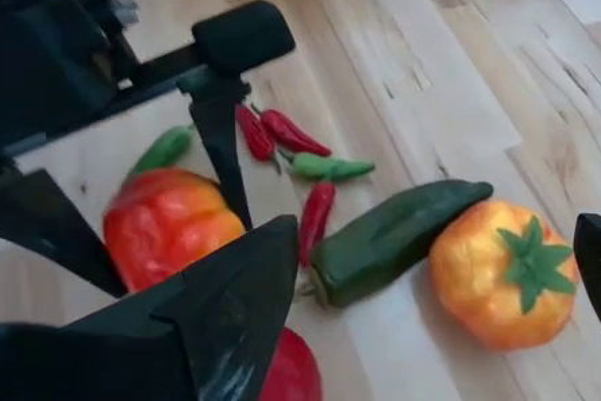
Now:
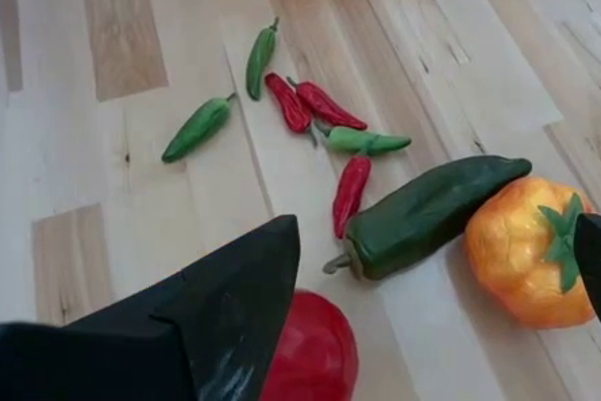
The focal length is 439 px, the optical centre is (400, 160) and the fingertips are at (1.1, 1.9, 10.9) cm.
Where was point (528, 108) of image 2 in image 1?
[490, 132]
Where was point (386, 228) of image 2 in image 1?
[351, 255]
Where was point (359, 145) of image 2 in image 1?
[323, 171]
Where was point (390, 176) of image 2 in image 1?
[355, 201]
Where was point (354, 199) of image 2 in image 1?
[318, 225]
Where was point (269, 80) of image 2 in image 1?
[232, 107]
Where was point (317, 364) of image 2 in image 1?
[279, 397]
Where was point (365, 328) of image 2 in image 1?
[330, 357]
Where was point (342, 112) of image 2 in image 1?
[307, 139]
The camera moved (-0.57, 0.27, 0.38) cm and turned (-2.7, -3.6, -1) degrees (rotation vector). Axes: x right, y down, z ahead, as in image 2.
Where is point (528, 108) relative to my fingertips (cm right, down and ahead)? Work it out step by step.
Match in image 1: (490, 132)
Lens distortion: small
With the camera's turn undone = (490, 132) rotated by (2.7, 3.6, 1) degrees = (520, 112)
Parallax in x = 520 - 528 = -8 px, too small to triangulate
Depth ≈ 33.0 cm
Right of the camera = (x - centre x) * depth / focal length = (528 - 400) * 33.0 / 439 = 9.6 cm
Down from the camera = (y - centre y) * depth / focal length = (108 - 160) * 33.0 / 439 = -3.9 cm
Offset = (right, down, depth) - fingertips = (9.6, -3.9, 33.0) - (1.1, 1.9, 10.9) = (8.5, -5.8, 22.1) cm
Between the fingers? no
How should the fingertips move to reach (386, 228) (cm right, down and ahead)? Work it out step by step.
Match in image 1: (351, 255)
Lens distortion: small
With the camera's turn undone = (351, 255) rotated by (2.7, 3.6, 1) degrees = (378, 233)
Parallax in x = 378 - 386 = -8 px, too small to triangulate
Depth ≈ 24.4 cm
Right of the camera = (x - centre x) * depth / focal length = (386 - 400) * 24.4 / 439 = -0.8 cm
Down from the camera = (y - centre y) * depth / focal length = (228 - 160) * 24.4 / 439 = 3.8 cm
Offset = (right, down, depth) - fingertips = (-0.8, 3.8, 24.4) - (1.1, 1.9, 10.9) = (-1.9, 1.9, 13.5) cm
Between the fingers? no
